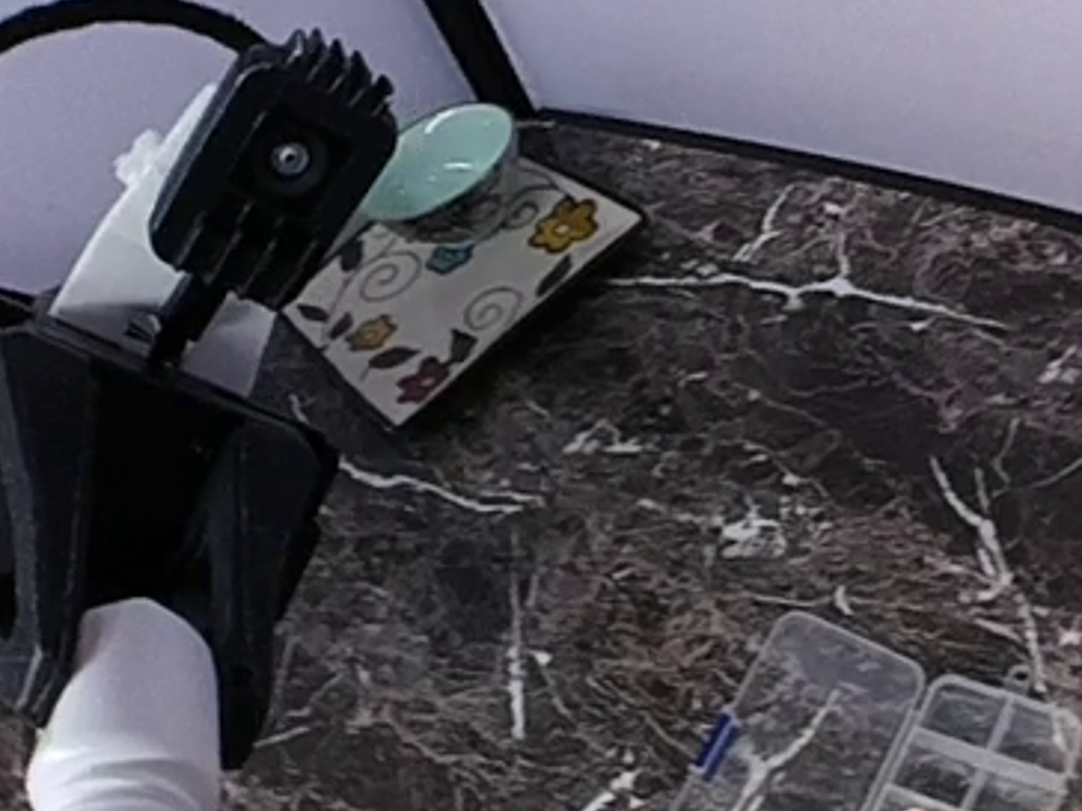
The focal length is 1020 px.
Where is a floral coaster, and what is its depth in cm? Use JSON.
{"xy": [399, 313], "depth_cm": 67.3}
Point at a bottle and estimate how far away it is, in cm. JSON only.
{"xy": [120, 779], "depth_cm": 12.1}
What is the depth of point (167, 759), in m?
0.126
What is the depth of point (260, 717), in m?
0.154
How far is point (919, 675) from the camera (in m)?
0.392
